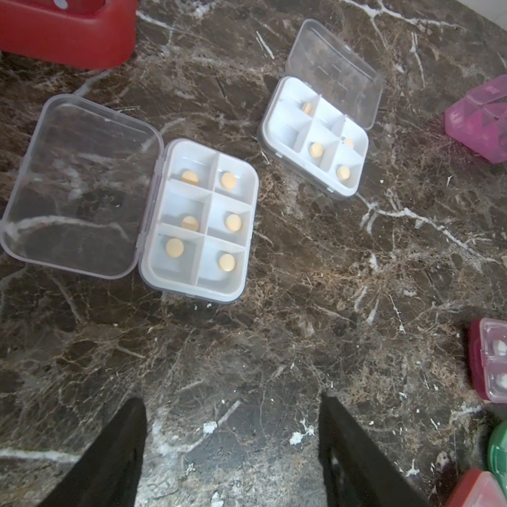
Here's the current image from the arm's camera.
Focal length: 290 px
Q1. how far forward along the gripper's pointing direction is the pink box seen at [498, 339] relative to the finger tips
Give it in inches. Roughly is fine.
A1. 5 inches

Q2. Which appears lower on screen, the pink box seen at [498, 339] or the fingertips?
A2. the fingertips

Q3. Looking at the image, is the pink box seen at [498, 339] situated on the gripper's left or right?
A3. right

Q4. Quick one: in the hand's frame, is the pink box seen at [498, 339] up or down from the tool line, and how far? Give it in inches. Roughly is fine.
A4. down by 4 inches

